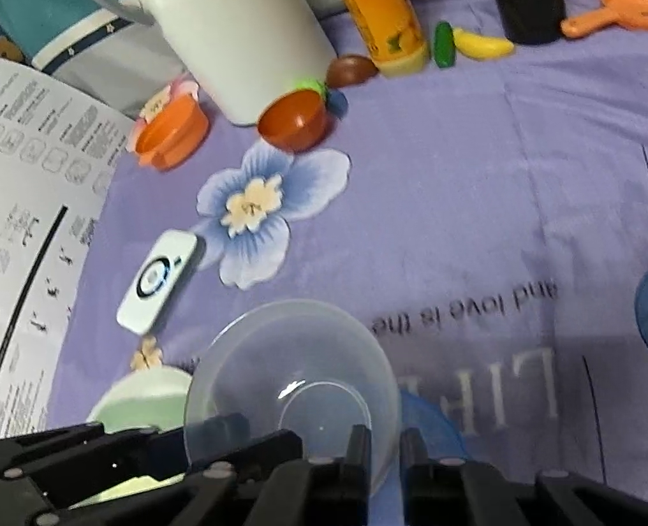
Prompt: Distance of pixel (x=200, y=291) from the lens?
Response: roughly 39.3 centimeters

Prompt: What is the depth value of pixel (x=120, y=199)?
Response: roughly 55.9 centimeters

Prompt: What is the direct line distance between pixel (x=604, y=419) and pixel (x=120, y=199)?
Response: roughly 56.0 centimeters

